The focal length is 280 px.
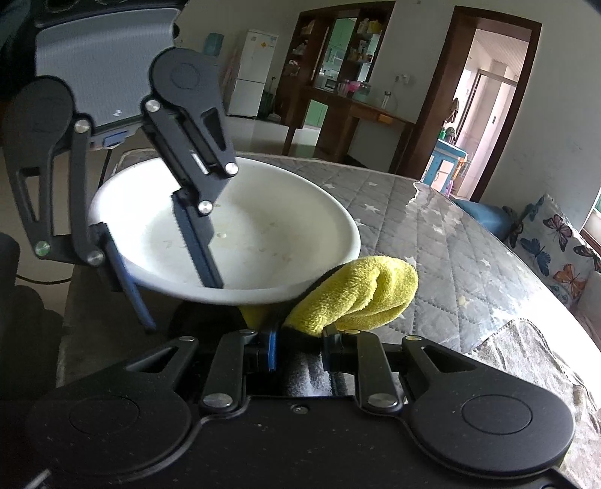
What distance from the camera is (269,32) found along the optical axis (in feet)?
10.292

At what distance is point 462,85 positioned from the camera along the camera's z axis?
9.218 ft

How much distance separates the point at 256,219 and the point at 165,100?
16.3 cm

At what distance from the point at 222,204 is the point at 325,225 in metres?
0.109

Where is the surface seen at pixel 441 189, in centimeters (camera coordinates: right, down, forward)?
(178.7, -75.8, 320.5)

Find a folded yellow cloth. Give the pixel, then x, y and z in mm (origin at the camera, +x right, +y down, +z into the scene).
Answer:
(360, 289), at (29, 19, 131)

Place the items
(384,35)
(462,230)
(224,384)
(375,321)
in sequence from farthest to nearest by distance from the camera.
(384,35)
(462,230)
(375,321)
(224,384)

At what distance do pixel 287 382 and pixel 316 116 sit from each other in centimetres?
427.4

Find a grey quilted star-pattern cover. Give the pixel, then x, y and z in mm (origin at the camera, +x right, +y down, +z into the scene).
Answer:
(431, 233), at (204, -25, 404)

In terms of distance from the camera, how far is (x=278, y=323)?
0.124 m

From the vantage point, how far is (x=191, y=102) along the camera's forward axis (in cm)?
13.3

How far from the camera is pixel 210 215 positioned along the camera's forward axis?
0.263 m

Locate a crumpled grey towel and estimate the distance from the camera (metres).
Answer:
[526, 357], 0.219 metres

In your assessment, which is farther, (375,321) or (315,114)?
(315,114)

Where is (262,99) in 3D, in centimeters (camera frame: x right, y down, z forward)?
(-57.2, -227.7, 382.6)

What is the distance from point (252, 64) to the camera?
332.2 centimetres

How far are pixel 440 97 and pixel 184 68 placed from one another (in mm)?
2522

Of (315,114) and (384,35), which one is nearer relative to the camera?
(384,35)

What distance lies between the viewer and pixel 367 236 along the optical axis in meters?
0.331

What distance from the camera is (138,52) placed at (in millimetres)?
105

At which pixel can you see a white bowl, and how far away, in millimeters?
[262,233], 263 millimeters
